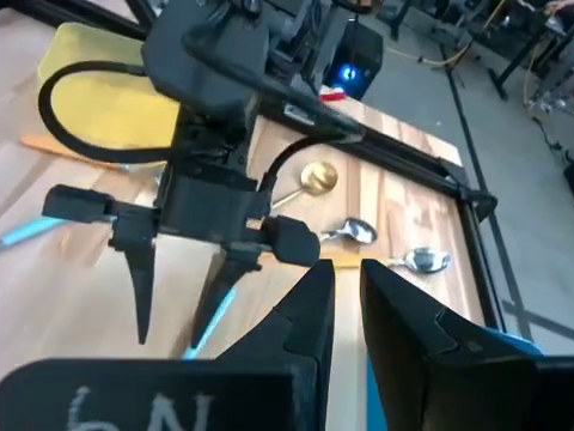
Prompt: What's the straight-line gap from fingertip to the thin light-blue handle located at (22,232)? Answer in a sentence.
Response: Measured from the fingertips, the thin light-blue handle located at (22,232) is 343 millimetres away.

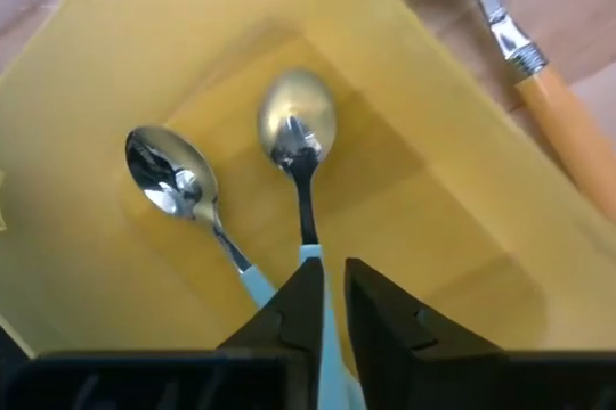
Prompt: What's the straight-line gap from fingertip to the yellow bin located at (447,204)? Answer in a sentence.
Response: Measured from the fingertips, the yellow bin located at (447,204) is 61 millimetres away.

